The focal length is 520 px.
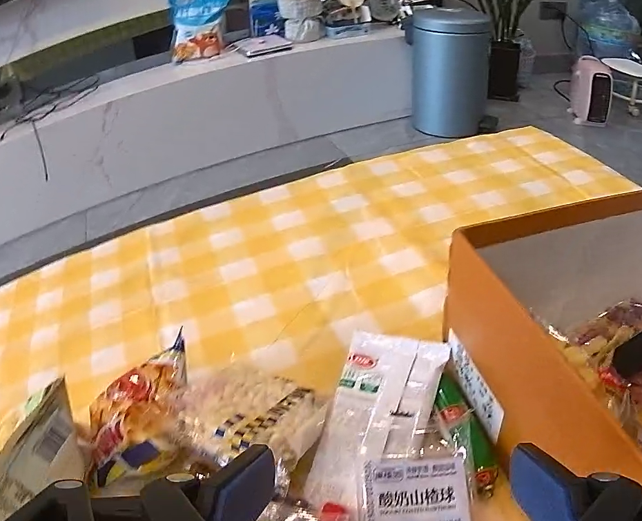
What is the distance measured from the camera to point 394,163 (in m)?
0.562

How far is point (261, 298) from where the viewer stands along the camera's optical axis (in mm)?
403

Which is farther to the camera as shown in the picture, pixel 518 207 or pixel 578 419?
pixel 518 207

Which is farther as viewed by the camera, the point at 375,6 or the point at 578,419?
the point at 375,6

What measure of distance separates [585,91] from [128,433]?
176.1 centimetres

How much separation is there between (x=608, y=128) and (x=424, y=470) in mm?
1763

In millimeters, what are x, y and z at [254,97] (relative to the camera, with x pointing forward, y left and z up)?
(1495, 208, 494)

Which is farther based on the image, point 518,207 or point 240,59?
point 240,59

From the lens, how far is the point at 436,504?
0.209m

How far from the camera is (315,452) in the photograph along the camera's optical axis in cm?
26.1

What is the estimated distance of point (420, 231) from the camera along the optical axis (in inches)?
17.70

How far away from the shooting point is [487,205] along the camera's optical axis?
475 millimetres

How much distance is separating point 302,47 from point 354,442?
143.5cm

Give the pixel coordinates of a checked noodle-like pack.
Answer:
[250, 415]

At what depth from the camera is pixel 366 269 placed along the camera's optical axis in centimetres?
41.6

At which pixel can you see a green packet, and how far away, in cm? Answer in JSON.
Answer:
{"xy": [22, 457], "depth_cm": 19.5}

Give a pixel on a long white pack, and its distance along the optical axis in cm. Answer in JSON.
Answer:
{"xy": [388, 394], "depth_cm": 27.3}

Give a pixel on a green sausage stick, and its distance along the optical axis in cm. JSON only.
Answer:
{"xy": [464, 430], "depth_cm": 25.0}

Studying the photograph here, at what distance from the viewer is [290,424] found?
0.860 feet

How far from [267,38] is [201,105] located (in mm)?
335

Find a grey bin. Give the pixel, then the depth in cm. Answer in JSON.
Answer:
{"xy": [450, 71], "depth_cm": 143.8}

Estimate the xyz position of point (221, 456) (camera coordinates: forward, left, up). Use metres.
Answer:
(0.241, 0.052, -0.096)
